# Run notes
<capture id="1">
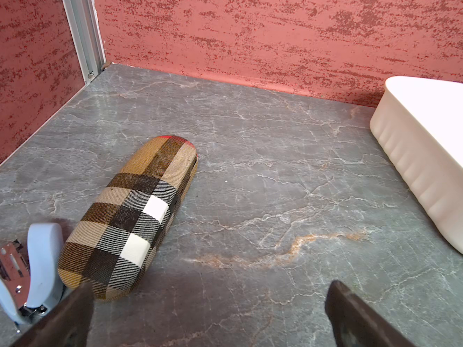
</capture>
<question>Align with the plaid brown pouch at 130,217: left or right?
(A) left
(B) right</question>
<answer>A</answer>
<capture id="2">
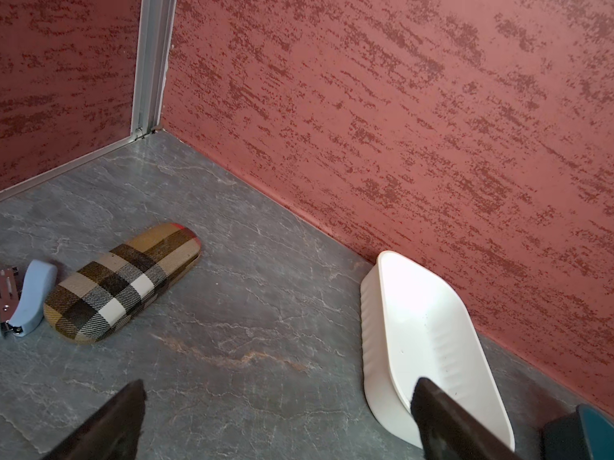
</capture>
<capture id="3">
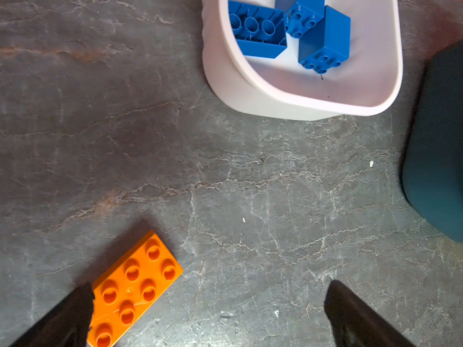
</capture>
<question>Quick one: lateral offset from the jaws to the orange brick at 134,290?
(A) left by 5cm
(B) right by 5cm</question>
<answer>A</answer>
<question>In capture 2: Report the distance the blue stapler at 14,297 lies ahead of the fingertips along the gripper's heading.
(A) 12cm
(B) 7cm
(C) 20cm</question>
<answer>A</answer>
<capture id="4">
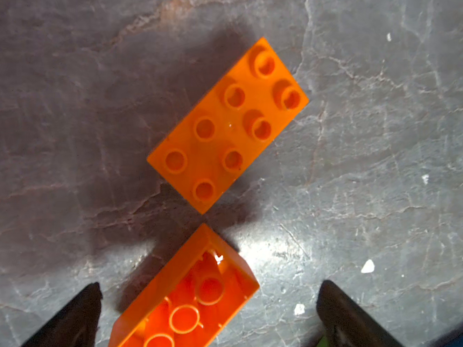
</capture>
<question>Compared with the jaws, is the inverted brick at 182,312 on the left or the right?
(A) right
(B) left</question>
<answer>B</answer>
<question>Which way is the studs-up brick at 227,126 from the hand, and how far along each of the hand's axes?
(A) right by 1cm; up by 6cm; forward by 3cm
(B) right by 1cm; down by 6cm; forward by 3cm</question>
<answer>A</answer>
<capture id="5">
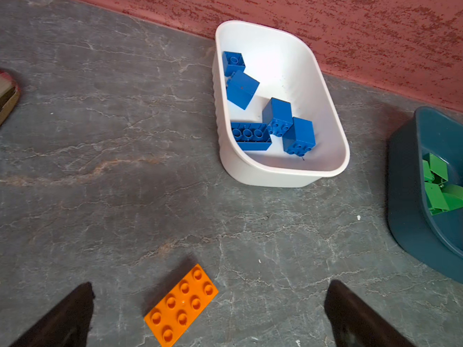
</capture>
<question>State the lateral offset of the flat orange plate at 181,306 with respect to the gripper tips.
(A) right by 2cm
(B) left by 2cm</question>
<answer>B</answer>
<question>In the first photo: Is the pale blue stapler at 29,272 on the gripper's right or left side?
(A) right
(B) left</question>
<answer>B</answer>
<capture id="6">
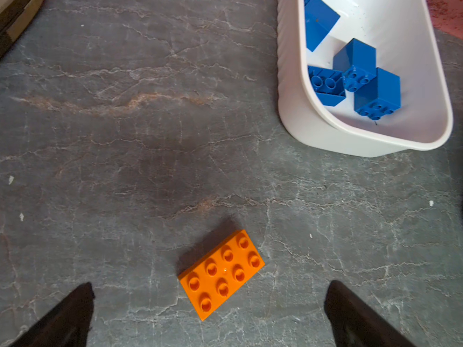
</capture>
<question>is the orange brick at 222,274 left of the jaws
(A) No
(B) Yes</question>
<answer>A</answer>
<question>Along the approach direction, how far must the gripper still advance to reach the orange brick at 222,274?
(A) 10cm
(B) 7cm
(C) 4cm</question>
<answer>B</answer>
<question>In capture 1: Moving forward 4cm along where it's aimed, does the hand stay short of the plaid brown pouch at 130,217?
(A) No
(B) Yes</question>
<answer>B</answer>
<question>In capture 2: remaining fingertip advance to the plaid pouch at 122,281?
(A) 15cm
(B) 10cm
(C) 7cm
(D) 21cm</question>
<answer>A</answer>
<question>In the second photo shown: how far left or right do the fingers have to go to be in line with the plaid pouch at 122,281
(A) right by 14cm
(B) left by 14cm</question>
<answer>B</answer>
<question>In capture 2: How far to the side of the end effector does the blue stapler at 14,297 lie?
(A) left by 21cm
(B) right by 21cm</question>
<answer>A</answer>
